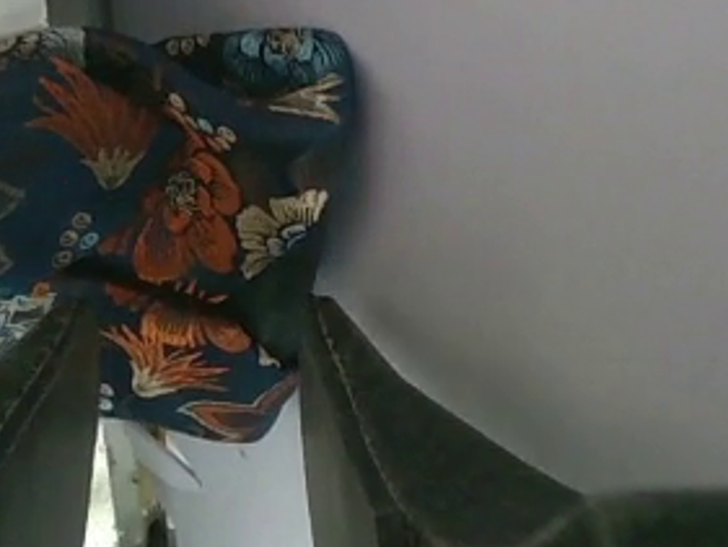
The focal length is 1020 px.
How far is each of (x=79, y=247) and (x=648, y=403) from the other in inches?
3.26

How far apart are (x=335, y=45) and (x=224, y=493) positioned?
0.149m

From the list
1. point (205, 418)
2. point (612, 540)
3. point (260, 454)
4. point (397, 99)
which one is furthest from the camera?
point (260, 454)

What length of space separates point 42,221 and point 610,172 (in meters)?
0.081

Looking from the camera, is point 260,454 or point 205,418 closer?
point 205,418

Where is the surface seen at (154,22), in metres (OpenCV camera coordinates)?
(-0.036, -0.044, 0.171)

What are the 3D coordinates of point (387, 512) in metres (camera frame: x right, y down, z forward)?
(0.001, 0.017, 0.074)

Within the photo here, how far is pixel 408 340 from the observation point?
5.53 inches

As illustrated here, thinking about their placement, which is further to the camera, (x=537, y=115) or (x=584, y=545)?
(x=537, y=115)

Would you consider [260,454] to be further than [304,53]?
Yes

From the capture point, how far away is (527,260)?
11.1 cm

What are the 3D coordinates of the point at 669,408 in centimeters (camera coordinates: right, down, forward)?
(2.9, 1.2, 10.2)

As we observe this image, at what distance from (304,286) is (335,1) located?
0.043 meters

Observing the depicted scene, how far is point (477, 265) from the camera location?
0.392 ft

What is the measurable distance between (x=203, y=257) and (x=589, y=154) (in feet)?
0.228

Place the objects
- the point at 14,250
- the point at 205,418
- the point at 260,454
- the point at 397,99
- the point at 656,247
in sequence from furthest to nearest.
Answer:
the point at 260,454
the point at 205,418
the point at 14,250
the point at 397,99
the point at 656,247

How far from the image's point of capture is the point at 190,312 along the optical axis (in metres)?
0.154

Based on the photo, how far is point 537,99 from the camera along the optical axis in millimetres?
99

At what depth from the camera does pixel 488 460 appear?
0.291 feet

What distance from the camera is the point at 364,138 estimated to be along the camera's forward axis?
0.425 feet

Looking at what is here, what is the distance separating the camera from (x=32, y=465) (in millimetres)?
92

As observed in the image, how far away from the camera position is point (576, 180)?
0.326 feet

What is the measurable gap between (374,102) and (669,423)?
4.9 cm
